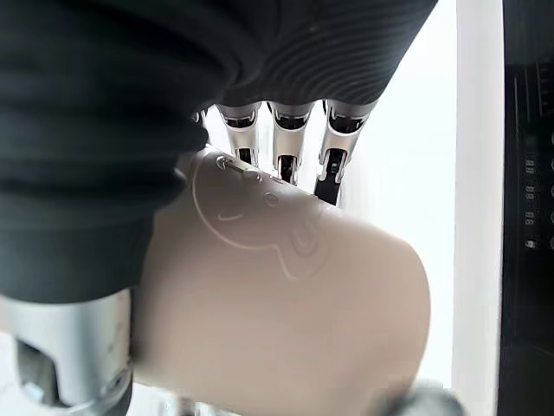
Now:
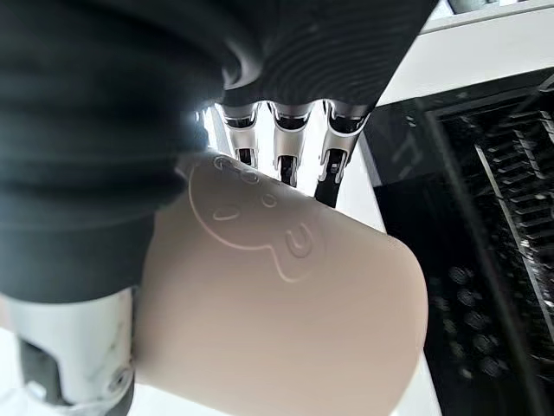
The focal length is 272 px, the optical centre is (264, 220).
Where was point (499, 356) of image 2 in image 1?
out of view
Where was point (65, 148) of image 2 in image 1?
on the gripper
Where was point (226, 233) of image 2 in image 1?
moved
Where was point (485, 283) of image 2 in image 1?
out of view
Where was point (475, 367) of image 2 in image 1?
[542, 245]
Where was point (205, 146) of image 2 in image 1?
on the gripper
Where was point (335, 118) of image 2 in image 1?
on the gripper
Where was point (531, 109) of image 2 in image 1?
out of view
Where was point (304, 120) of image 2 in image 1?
on the gripper
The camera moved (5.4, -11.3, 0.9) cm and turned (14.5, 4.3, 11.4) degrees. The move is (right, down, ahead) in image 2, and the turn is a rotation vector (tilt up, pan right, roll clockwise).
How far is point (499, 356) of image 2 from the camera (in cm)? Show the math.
In image 1: out of view, so can't triangulate
Depth: about 29.6 cm
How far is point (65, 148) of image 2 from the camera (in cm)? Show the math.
In image 1: it moves with the camera, so can't triangulate
Depth: about 4.3 cm
